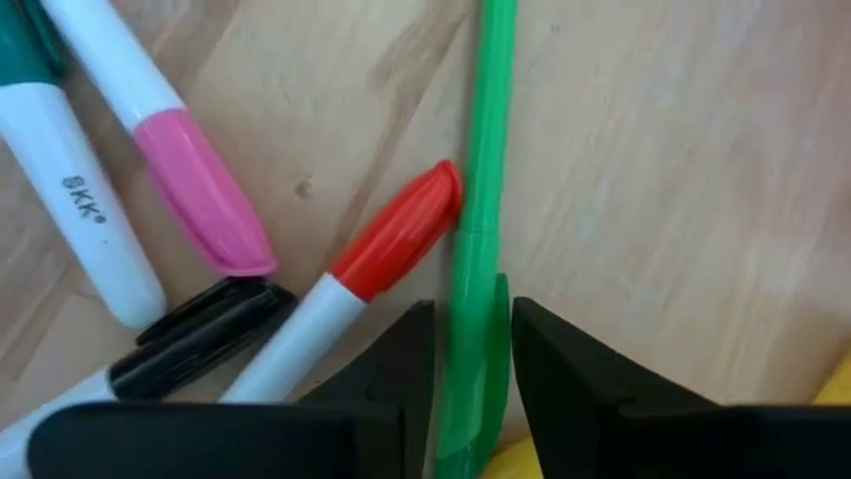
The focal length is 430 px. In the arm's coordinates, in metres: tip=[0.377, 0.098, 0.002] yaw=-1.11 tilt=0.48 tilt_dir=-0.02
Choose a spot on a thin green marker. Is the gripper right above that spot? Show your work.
Thin green marker: pixel (478, 200)
Spot straight below the gripper: (469, 313)
Offset right in the picture: about -0.001 m
Offset up in the picture: about 0.028 m
Picture right, in the arm's axes = (cos(yaw), sin(yaw)) = (cos(-1.11), sin(-1.11)) = (0.445, -0.896)
Picture up, in the arm's axes = (-sin(yaw), cos(yaw)) = (0.896, 0.445)
Move = offset right * picture right + offset up * picture up = -0.001 * (0.445, -0.896) + 0.028 * (0.896, 0.445) = (0.025, 0.013) m
Goal = tip + move = (0.377, 0.098) + (0.025, 0.013) = (0.402, 0.111) m
Distance to move = sqrt(0.025^2 + 0.013^2) = 0.028 m
Lined up (within 0.02 m)? 0.028 >= 0.02, so no
